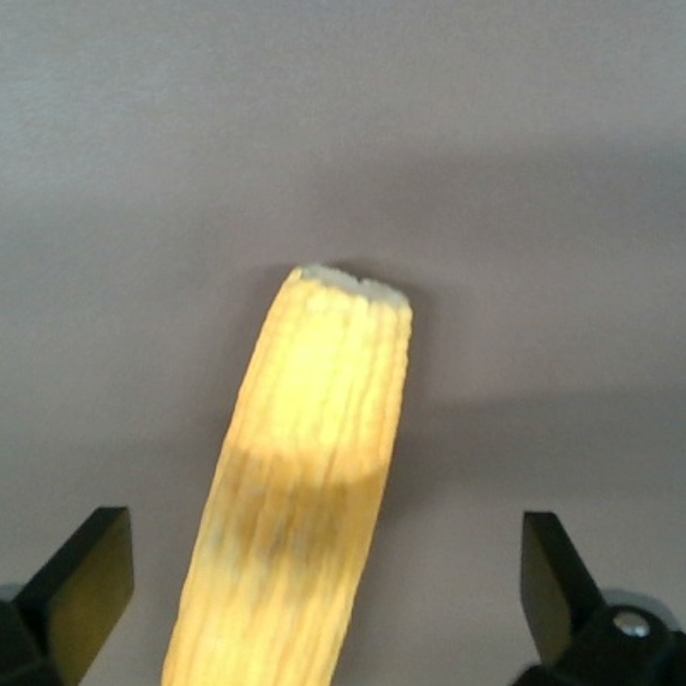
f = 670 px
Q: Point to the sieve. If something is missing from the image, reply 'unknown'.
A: unknown
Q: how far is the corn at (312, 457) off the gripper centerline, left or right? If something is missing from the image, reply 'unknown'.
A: 0.2 inches to the left
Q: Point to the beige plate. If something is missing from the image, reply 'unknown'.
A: unknown
